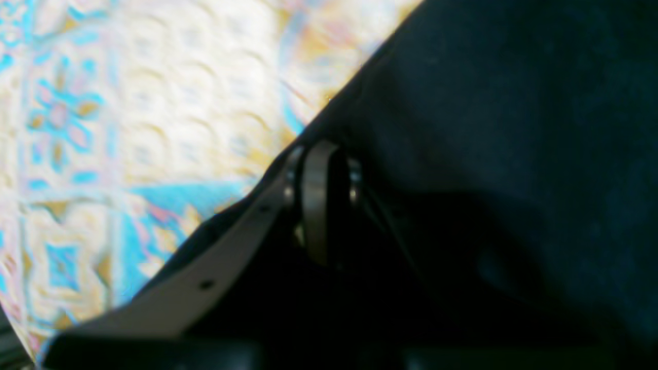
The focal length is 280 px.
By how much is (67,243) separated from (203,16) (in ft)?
0.414

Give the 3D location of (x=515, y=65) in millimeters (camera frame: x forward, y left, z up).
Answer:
(86, -57, 37)

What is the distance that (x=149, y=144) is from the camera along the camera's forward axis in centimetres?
12.1

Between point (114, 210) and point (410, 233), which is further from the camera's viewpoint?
point (114, 210)

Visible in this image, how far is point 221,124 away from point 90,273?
10.1 cm

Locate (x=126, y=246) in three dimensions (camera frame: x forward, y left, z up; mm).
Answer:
(129, 93, -28)

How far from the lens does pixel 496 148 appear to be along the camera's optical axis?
8.8 cm

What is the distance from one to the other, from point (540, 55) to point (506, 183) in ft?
0.129

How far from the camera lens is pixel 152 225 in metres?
0.125

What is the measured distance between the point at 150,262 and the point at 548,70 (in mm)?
168

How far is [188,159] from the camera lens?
118mm

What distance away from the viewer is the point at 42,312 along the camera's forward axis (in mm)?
144

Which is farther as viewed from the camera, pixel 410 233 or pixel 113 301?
pixel 113 301

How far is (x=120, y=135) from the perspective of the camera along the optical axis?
4.88 inches

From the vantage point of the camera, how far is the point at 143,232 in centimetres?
12.6

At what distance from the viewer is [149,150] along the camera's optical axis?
0.121 metres

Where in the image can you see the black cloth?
(488, 129)
